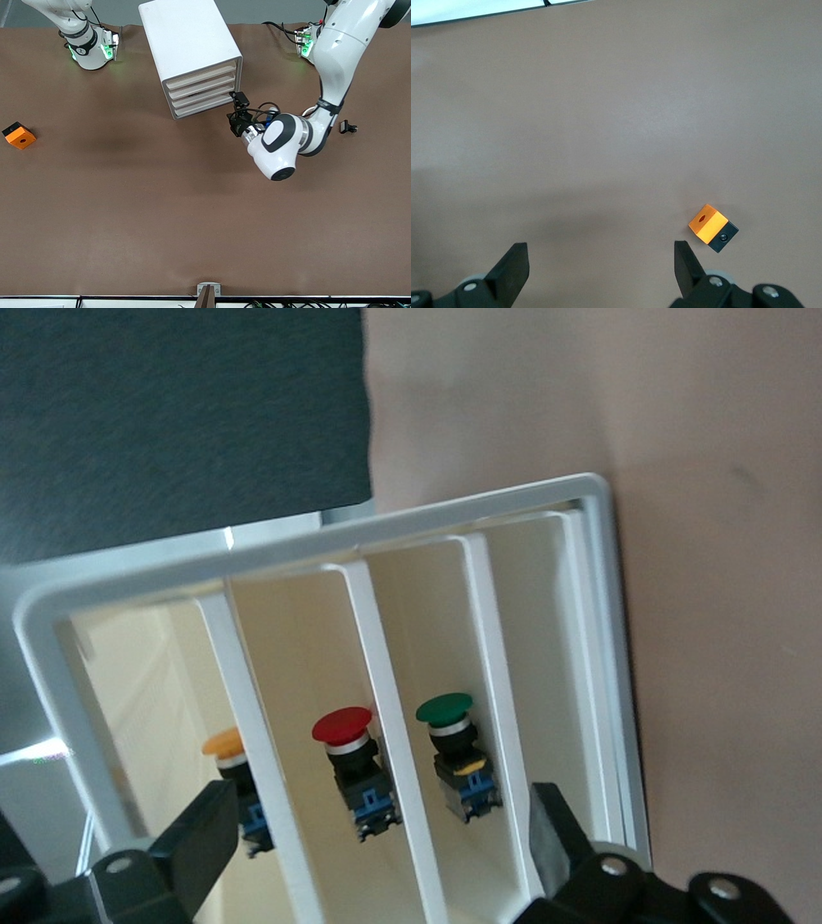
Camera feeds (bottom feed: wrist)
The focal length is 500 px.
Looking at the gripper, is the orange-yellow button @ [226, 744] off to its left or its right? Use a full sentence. Relative to the end effector, the orange-yellow button @ [226, 744] falls on the left.
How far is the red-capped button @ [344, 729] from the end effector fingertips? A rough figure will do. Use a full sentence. From the end effector fingertips to the red-capped button @ [344, 729] it is 6 inches.
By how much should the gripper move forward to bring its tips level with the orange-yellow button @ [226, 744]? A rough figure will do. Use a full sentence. In the gripper's forward direction, the gap from the tips to the orange-yellow button @ [226, 744] measures 5 inches.
